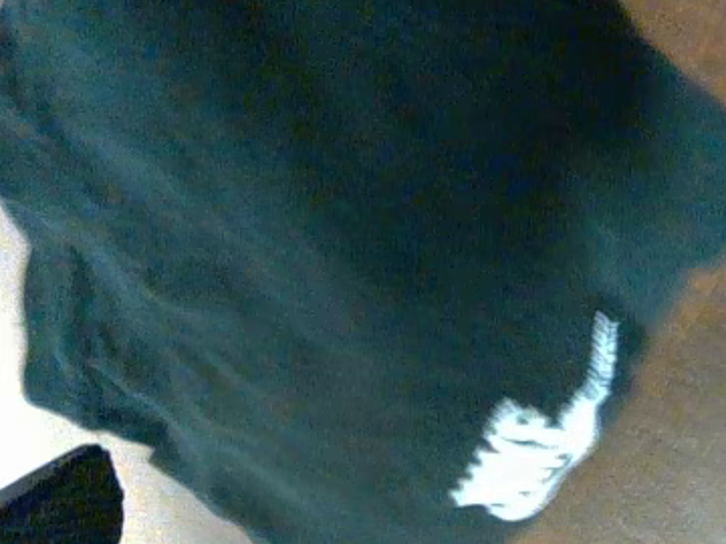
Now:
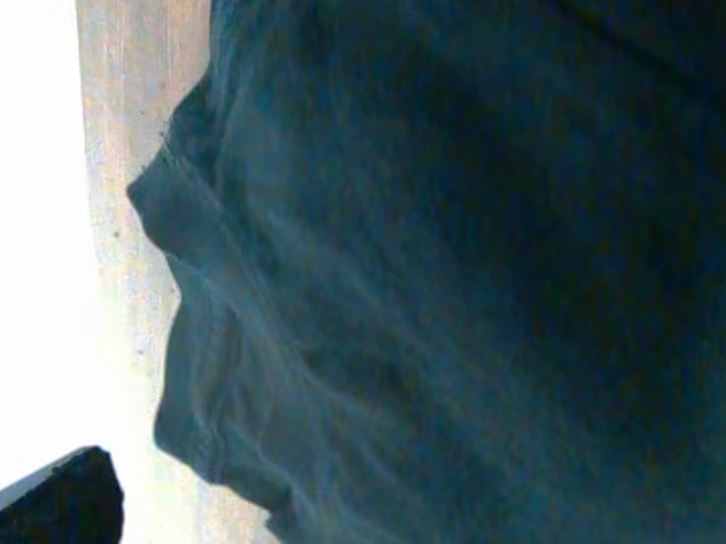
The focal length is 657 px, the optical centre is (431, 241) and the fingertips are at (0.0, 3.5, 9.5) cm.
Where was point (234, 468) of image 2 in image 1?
[109, 411]
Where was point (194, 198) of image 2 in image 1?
[6, 128]
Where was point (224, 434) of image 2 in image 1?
[91, 376]
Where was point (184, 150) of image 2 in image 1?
out of view
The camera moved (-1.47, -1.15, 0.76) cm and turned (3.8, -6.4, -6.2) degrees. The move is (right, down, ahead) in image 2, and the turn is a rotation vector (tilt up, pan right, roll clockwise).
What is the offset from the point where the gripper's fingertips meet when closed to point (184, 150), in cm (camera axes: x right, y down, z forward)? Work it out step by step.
Same point in image 1: out of view, so can't triangulate
Depth ~ 13.7 cm
Right of the camera = (x - centre x) * depth / focal length = (184 - 431) * 13.7 / 657 = -5.2 cm
Down from the camera = (y - centre y) * depth / focal length = (150 - 241) * 13.7 / 657 = -1.9 cm
From the fingertips = (right, down, depth) - fingertips = (-5.2, -1.9, 13.7) - (0.0, 3.5, 9.5) = (-5.2, -5.4, 4.2) cm
If I closed now, would that point be between the fingertips? no
